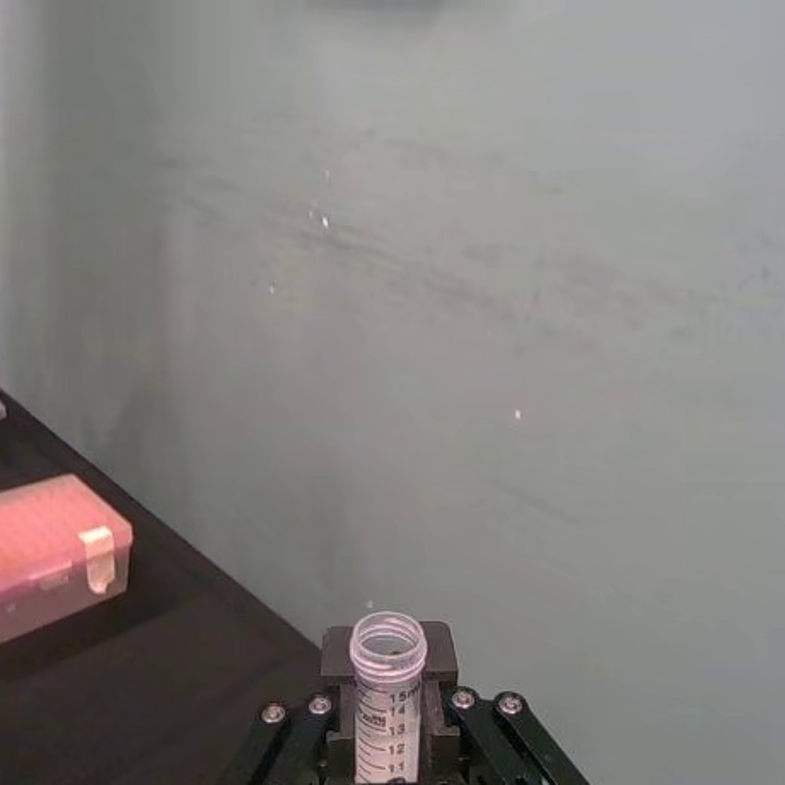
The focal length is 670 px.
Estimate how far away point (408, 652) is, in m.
0.147
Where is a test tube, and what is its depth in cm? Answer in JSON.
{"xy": [386, 639], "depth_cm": 15.2}
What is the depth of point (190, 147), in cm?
94.6
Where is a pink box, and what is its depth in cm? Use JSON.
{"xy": [0, 564], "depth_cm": 39.5}
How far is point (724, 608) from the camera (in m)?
0.609
